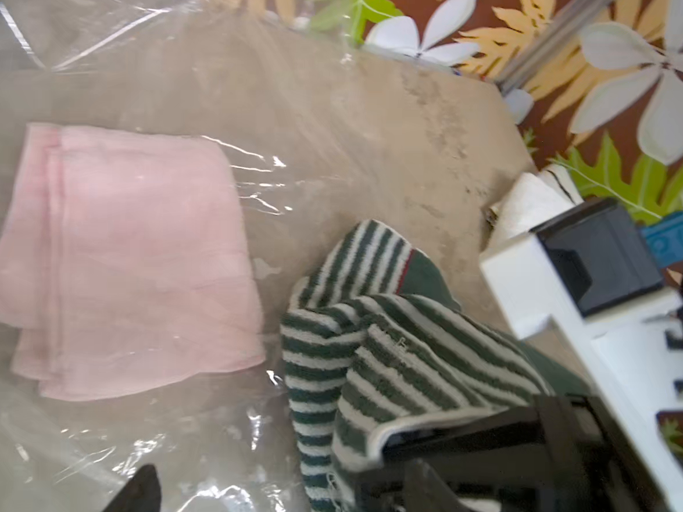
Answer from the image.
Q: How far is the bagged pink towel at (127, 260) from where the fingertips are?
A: Estimated at 9.7 inches.
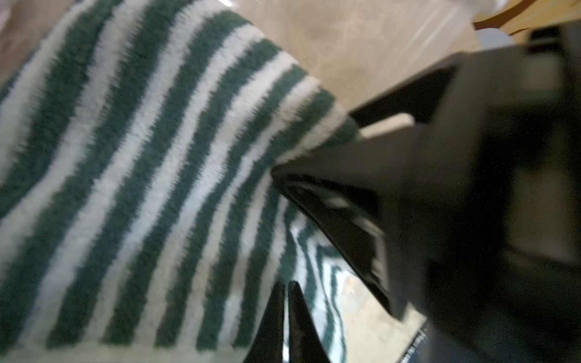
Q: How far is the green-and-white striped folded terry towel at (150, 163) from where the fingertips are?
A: Estimated at 3.3 inches.
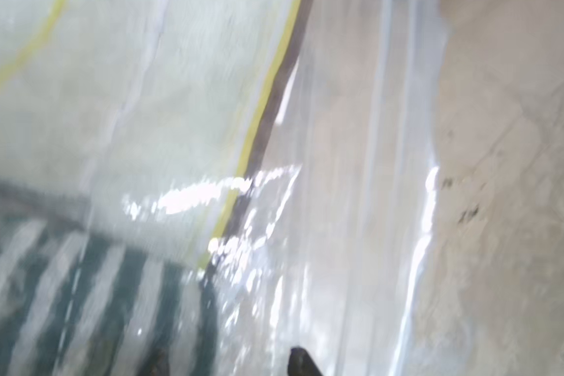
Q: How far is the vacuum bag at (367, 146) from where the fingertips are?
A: Estimated at 5.9 inches.
